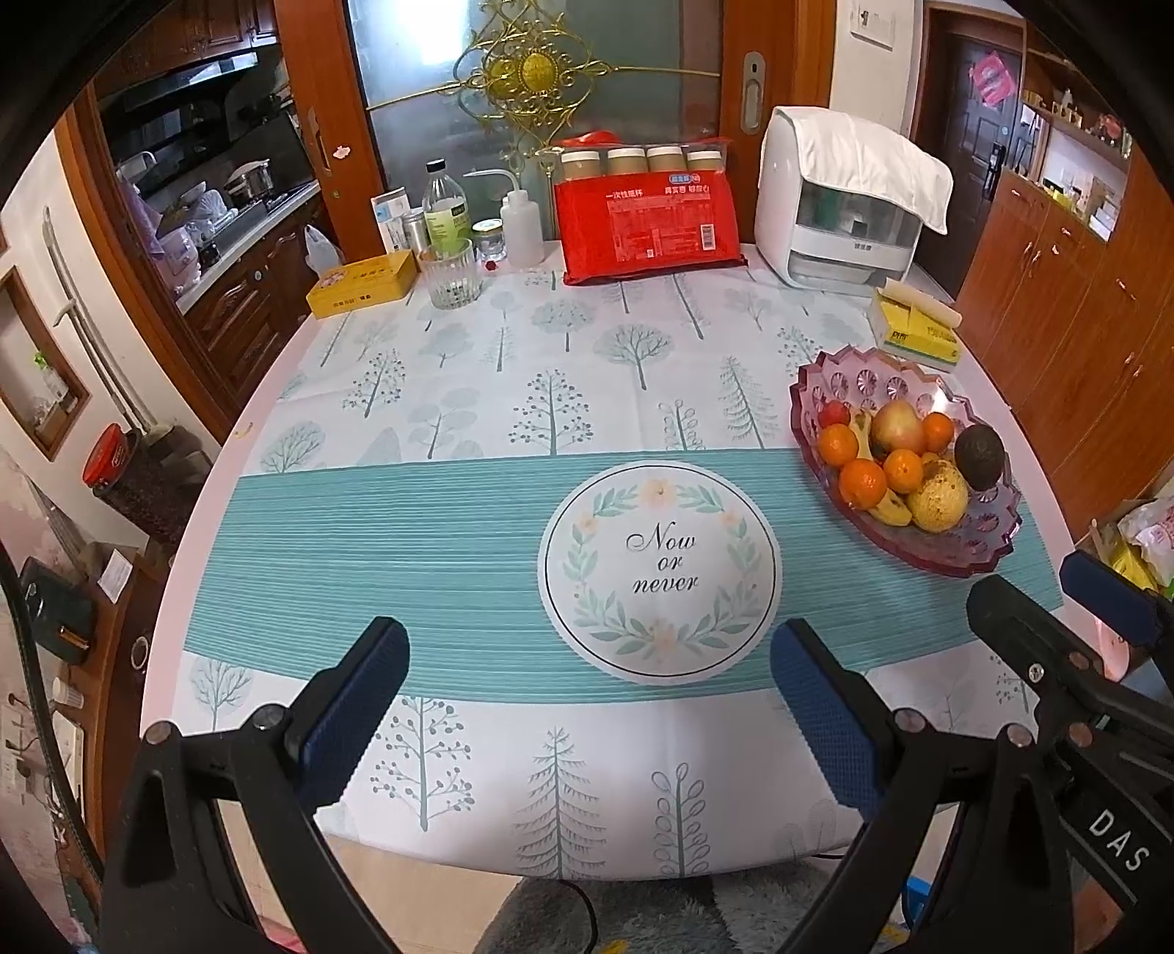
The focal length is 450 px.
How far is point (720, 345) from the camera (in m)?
0.526
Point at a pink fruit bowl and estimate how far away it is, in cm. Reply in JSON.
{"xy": [870, 379], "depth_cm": 42.0}
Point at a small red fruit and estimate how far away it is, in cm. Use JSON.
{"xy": [833, 412], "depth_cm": 37.6}
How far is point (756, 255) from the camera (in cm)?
67.7
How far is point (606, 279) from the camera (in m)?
0.628
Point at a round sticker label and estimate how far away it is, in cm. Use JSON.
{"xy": [658, 561], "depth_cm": 36.9}
